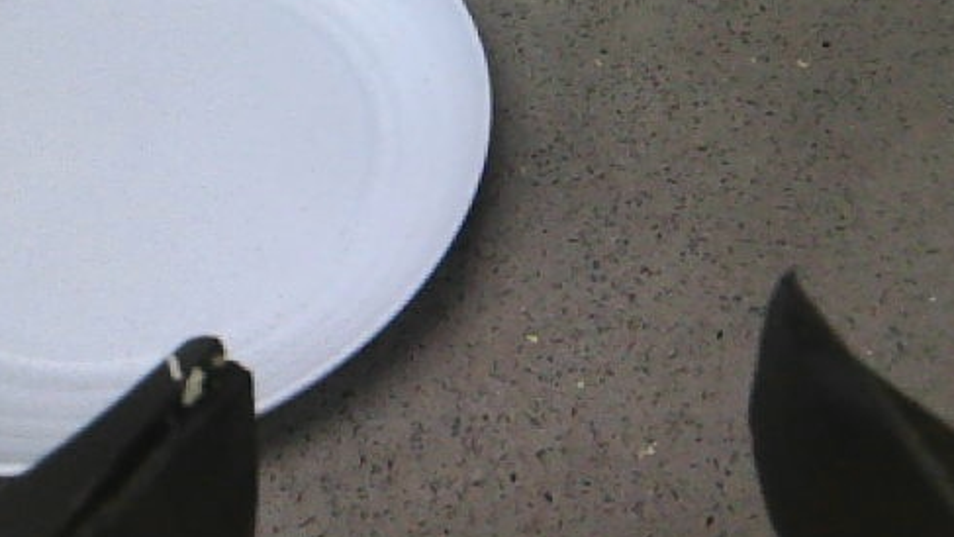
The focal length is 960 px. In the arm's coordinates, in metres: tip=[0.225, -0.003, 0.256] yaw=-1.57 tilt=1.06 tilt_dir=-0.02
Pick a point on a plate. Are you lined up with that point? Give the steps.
Plate: pixel (134, 159)
Spot straight below the gripper: below the image
Gap right in the image ≈ -0.111 m
Gap up in the image ≈ 0.143 m
Image right, in the arm's axes = (cos(yaw), sin(yaw)) = (cos(-1.57), sin(-1.57)) = (0.001, -1.000)
Image up, in the arm's axes = (-sin(yaw), cos(yaw)) = (1.000, 0.001)
Move = gap right × image right + gap up × image up = -0.111 × (0.001, -1.000) + 0.143 × (1.000, 0.001) = (0.143, 0.111) m
Target = tip + move = (0.225, -0.003) + (0.143, 0.111) = (0.368, 0.108) m
Distance to move = √(0.143² + 0.111²) = 0.181 m
Lined up (within 0.02 m)? 0.181 ≥ 0.02, so no
